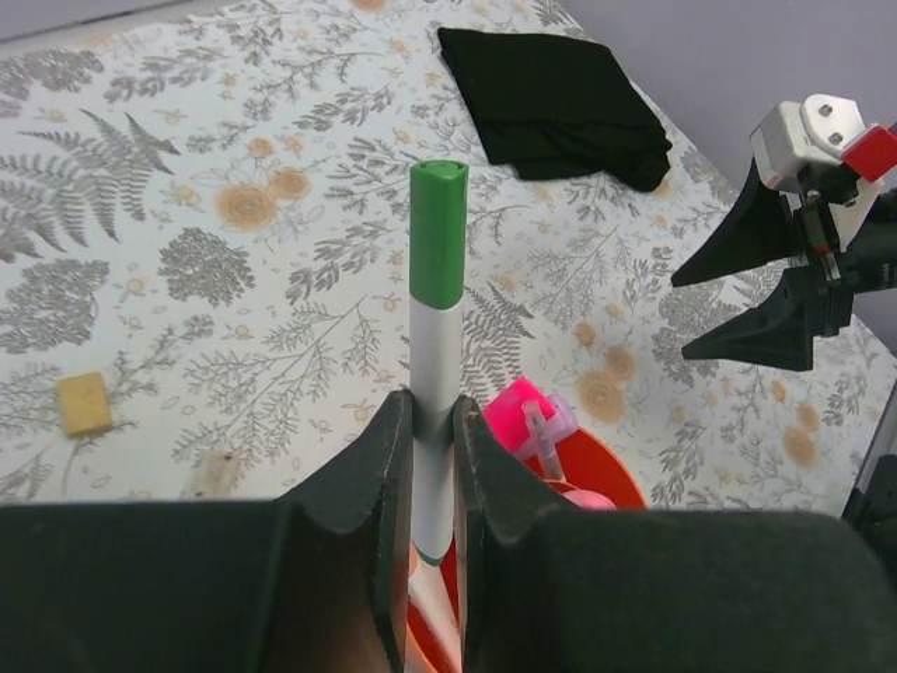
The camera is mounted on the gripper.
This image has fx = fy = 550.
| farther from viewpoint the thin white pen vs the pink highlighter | pink highlighter |
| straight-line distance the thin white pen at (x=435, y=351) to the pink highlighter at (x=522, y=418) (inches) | 6 |
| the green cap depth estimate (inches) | 5 |
